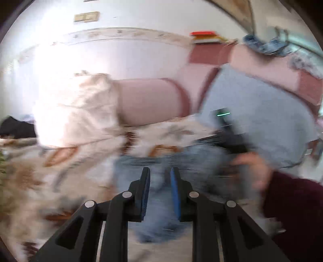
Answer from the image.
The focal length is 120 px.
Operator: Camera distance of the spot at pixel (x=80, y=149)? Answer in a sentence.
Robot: It's roughly 0.380m from the lens.
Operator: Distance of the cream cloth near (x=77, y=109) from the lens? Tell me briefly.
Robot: Somewhere near 0.368m.
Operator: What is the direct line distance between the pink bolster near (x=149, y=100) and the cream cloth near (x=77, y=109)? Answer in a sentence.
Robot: The distance is about 0.339m.
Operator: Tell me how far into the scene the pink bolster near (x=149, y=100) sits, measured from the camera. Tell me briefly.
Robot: Approximately 0.585m.
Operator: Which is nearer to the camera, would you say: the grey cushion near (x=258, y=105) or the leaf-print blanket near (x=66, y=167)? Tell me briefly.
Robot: The leaf-print blanket.
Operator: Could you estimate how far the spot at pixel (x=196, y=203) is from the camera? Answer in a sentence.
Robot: I'd say 0.067m.
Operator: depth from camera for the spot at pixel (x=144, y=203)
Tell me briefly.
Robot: About 0.076m.
